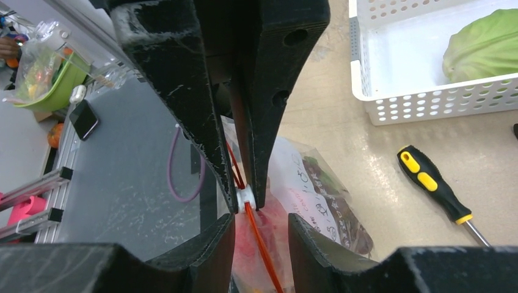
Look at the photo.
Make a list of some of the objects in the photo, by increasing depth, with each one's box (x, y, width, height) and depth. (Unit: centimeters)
- clear plastic bag: [222, 117, 151, 176], 20.6 cm
- green cabbage: [443, 9, 75, 73], 27.5 cm
- black yellow screwdriver: [398, 145, 93, 102], 30.9 cm
- white plastic basket: [349, 0, 169, 125], 41.5 cm
- pink plastic object: [7, 196, 39, 29], 67.3 cm
- black smartphone: [70, 99, 29, 41], 74.8 cm
- green plastic basket: [13, 53, 77, 59], 92.8 cm
- clear plastic bag: [8, 40, 54, 63], 98.0 cm

